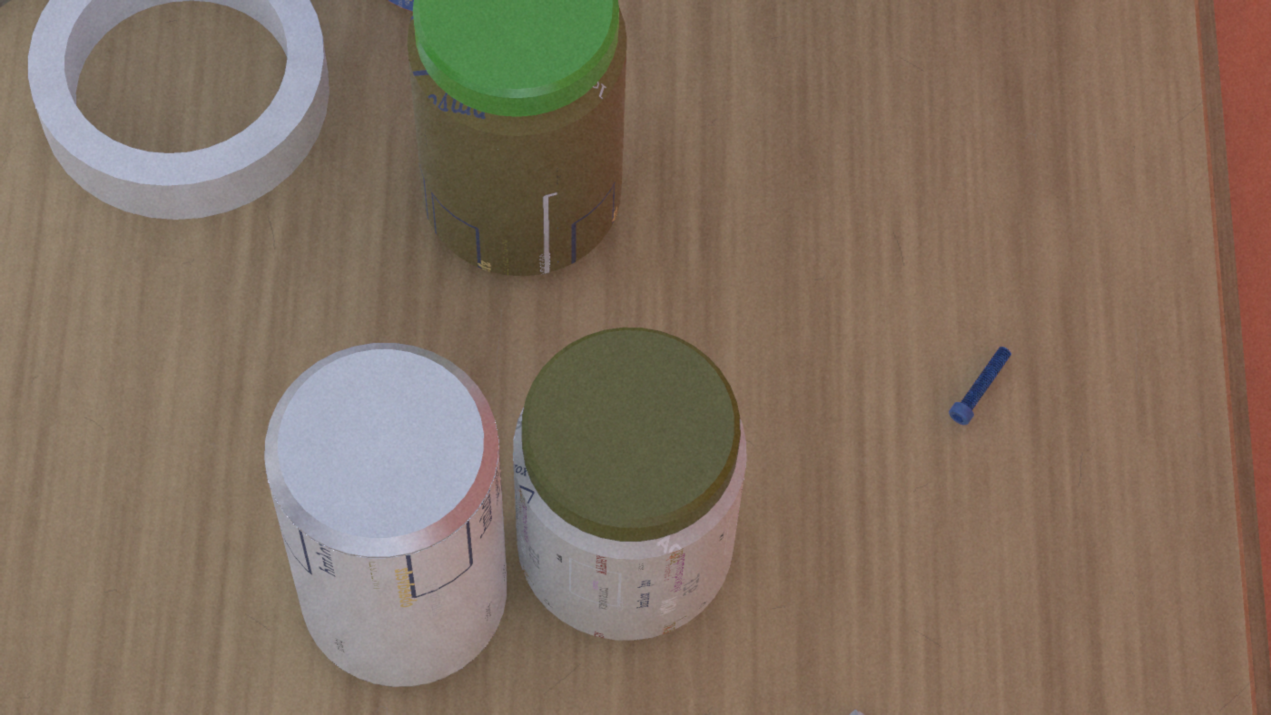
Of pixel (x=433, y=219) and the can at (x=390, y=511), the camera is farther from pixel (x=433, y=219).
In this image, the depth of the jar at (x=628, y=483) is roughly 79 cm.
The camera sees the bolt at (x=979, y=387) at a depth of 91 cm.
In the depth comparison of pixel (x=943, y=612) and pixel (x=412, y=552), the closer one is pixel (x=412, y=552).
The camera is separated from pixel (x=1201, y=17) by 204 cm.
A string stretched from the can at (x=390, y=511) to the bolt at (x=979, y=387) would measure 24 cm.
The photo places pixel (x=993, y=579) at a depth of 88 cm.
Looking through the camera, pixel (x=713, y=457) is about 79 cm away.
